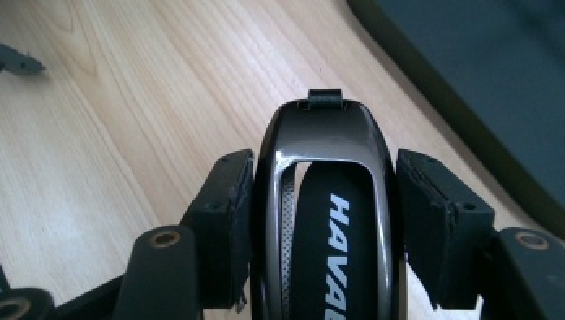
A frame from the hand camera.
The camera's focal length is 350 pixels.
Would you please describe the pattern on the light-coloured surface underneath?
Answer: It has a pale wood-grain pattern.
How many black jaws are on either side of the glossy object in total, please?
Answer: There are two black jaws, one on each side.
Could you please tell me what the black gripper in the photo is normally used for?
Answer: It is normally used for grasping and holding objects.
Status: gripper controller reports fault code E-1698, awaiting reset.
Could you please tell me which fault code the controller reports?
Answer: E-1698
So how far away from us is the glossy dark car key fob near (328, 231) in this picture?
Answer: 3.3 inches
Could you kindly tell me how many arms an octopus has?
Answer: Eight arms
depth from camera for the spot at (244, 41)
Answer: 9.3 inches
